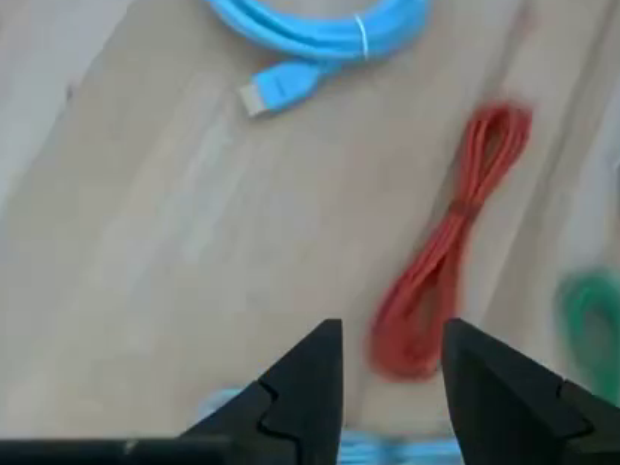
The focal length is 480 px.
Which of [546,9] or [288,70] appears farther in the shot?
[546,9]

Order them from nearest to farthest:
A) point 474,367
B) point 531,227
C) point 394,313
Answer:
point 474,367
point 394,313
point 531,227

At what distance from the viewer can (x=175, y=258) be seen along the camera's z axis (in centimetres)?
23.8

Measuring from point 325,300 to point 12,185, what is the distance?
0.522ft

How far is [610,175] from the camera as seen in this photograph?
26.0cm

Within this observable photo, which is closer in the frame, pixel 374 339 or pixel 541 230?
pixel 374 339

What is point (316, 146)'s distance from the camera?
0.829 feet

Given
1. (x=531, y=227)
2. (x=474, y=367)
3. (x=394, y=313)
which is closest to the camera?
(x=474, y=367)

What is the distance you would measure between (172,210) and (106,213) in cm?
3.1

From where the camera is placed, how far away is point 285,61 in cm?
24.9

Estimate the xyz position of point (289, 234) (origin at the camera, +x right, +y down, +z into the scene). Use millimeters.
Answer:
(-10, 1, 243)

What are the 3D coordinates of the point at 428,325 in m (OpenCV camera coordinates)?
(0.057, 0.045, 0.229)

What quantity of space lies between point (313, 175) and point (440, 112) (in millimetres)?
78

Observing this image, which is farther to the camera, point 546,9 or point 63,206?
point 546,9

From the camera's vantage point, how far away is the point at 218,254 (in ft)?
0.785

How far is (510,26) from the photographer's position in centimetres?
27.3

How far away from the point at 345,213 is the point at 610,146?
0.159 metres

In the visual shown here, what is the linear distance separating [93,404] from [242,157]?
0.445 feet

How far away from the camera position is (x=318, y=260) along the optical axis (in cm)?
24.2

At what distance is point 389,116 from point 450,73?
1.75 inches

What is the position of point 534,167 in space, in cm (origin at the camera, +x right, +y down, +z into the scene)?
(12.3, -3.6, 25.8)

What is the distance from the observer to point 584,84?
0.270 m

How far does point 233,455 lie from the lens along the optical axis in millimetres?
36
